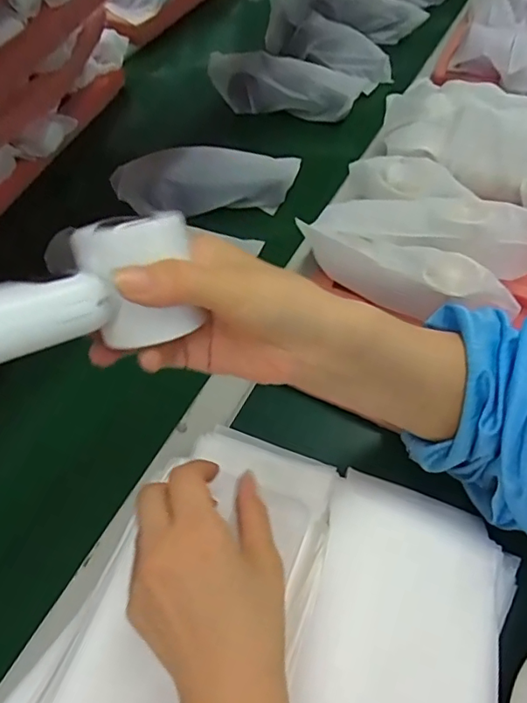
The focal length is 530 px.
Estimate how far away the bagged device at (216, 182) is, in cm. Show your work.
Opposite edges: (110, 181), (293, 181)
Actual size ≈ 20.3 cm
Size in pixels = 293 - 110 = 183 px
Depth = focal length × actual size / size in pixels = 530 × 20.3 / 183 = 58.8 cm
